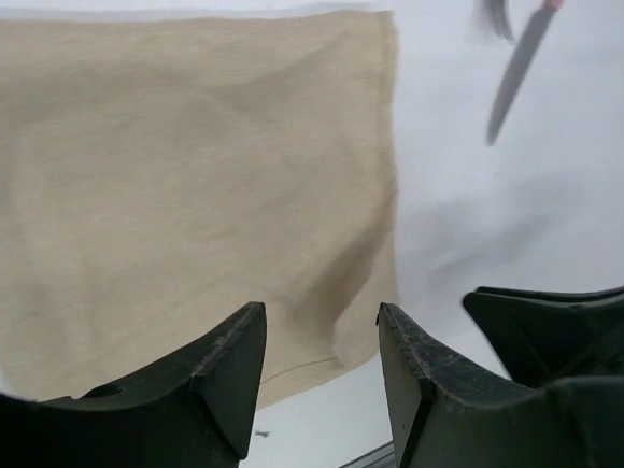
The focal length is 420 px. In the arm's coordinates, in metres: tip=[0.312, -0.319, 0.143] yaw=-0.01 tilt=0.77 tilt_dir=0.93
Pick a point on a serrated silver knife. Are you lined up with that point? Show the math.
Serrated silver knife: pixel (537, 26)
Where the gripper would land if it went straight down: (221, 237)
Error right in the image: about 0.273 m
Error up in the image: about 0.147 m
Image right, in the arm's axes = (cos(yaw), sin(yaw)) = (cos(-0.01), sin(-0.01)) = (1.000, -0.010)
Image up, in the arm's axes = (-sin(yaw), cos(yaw)) = (0.010, 1.000)
Move = error right * image right + error up * image up = 0.273 * (1.000, -0.010) + 0.147 * (0.010, 1.000) = (0.274, 0.144) m
Goal = tip + move = (0.312, -0.319) + (0.274, 0.144) = (0.586, -0.175) m
Length of the move = sqrt(0.274^2 + 0.144^2) = 0.310 m
Lined up (within 0.02 m)? 0.310 >= 0.02, so no
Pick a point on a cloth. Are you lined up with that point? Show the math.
Cloth: pixel (190, 169)
Where the gripper would land if it went straight down: (221, 237)
Error right in the image: about -0.014 m
Error up in the image: about 0.042 m
Image right, in the arm's axes = (cos(yaw), sin(yaw)) = (cos(-0.01), sin(-0.01)) = (1.000, -0.010)
Image up, in the arm's axes = (-sin(yaw), cos(yaw)) = (0.010, 1.000)
Move = error right * image right + error up * image up = -0.014 * (1.000, -0.010) + 0.042 * (0.010, 1.000) = (-0.014, 0.042) m
Goal = tip + move = (0.312, -0.319) + (-0.014, 0.042) = (0.298, -0.277) m
Length of the move = sqrt((-0.014)^2 + 0.042^2) = 0.044 m
Lined up (within 0.02 m)? 0.044 >= 0.02, so no
